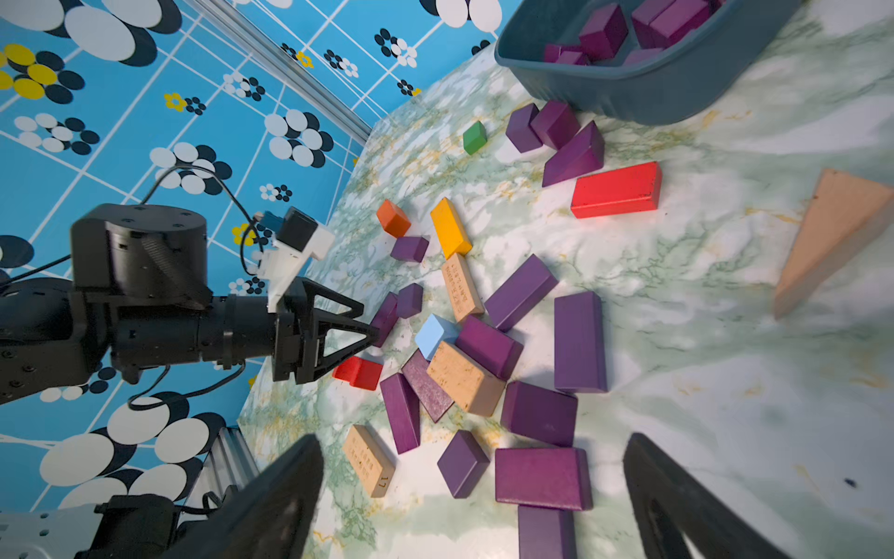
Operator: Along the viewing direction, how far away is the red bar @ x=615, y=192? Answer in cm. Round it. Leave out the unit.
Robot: 23
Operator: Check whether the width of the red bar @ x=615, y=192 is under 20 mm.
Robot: No
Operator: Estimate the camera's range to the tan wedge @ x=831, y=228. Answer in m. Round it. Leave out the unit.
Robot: 0.13
